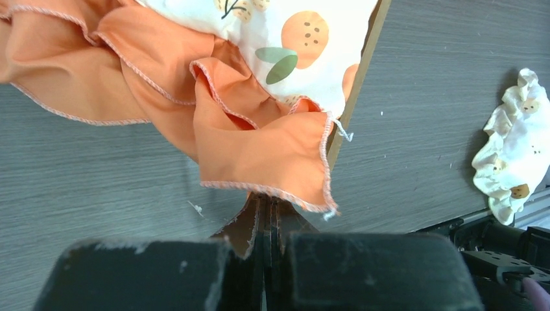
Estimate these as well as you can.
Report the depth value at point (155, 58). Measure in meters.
around 0.161 meters
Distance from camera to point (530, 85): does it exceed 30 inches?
no
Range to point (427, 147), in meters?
around 0.447 meters
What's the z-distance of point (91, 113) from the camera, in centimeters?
around 16.6 centimeters
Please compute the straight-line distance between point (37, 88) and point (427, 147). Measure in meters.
around 0.478 meters
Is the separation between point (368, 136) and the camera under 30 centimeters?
no
